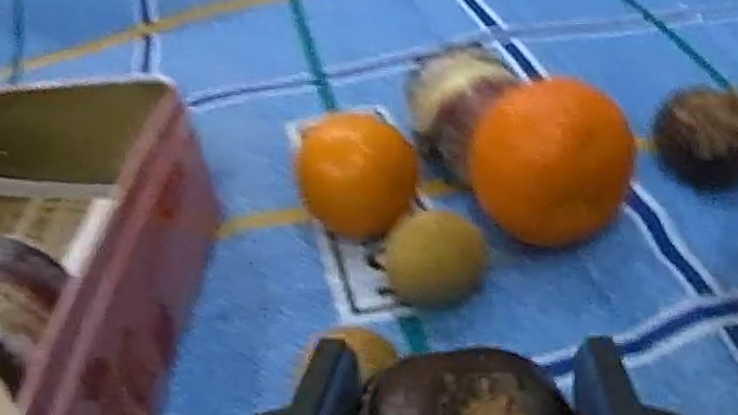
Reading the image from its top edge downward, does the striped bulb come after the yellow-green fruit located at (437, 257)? no
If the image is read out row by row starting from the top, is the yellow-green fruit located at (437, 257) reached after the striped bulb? yes
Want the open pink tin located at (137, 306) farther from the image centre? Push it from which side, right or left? right
